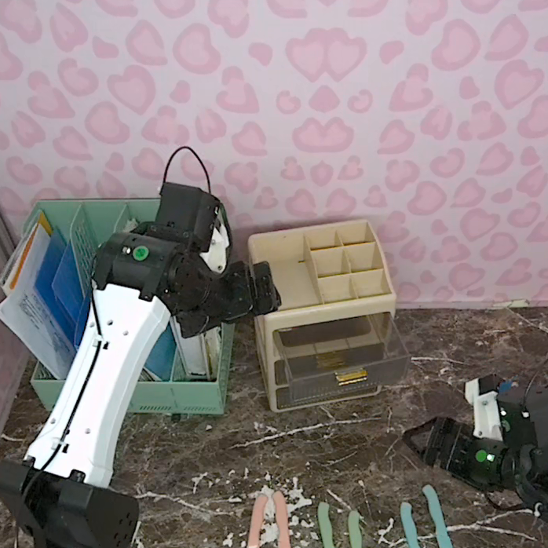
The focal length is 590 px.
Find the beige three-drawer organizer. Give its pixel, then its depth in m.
(330, 336), 0.973 m
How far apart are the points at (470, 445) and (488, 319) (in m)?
0.540
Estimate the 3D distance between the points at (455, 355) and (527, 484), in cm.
55.0
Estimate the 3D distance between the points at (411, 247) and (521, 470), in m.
0.623
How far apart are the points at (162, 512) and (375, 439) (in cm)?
38.2
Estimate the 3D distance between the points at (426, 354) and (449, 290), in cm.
18.2
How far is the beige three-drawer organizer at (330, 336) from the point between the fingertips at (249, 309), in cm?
19.9
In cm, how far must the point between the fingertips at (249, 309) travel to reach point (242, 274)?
10.8
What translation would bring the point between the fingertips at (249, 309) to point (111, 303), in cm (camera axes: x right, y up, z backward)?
-10.8, -1.7, 27.7
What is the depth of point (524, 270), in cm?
121.2
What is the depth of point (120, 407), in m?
0.540
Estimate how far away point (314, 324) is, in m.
0.891
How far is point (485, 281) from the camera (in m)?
1.232
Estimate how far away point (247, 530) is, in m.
0.925
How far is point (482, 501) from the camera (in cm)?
95.5
